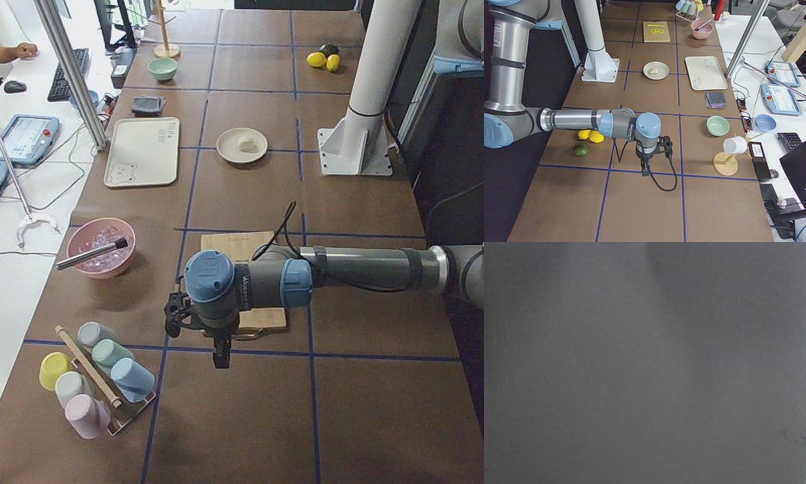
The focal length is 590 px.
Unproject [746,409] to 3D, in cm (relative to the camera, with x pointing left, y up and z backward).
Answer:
(-5.8, -2.6, -33.3)

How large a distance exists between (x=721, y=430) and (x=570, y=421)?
0.283ft

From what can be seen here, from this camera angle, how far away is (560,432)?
1.125ft

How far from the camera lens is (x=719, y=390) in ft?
1.097

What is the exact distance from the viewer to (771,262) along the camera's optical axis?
1.094 feet

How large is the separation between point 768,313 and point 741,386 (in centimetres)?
4.5

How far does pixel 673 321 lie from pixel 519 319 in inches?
3.39

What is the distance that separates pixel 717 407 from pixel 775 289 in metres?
0.076

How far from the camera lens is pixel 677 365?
1.106ft

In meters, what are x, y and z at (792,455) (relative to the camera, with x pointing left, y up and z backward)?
(-0.085, -0.053, -0.329)

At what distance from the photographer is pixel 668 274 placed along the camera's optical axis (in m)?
0.339

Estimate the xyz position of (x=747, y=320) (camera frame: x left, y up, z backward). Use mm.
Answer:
(-59, 24, -334)

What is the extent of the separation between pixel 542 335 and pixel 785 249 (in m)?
0.147

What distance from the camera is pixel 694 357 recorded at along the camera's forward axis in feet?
1.103

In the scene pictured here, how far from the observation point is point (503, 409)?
1.136 feet

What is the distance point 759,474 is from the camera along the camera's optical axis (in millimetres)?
331

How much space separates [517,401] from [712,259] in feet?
0.450

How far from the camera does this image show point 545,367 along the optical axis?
0.345 meters
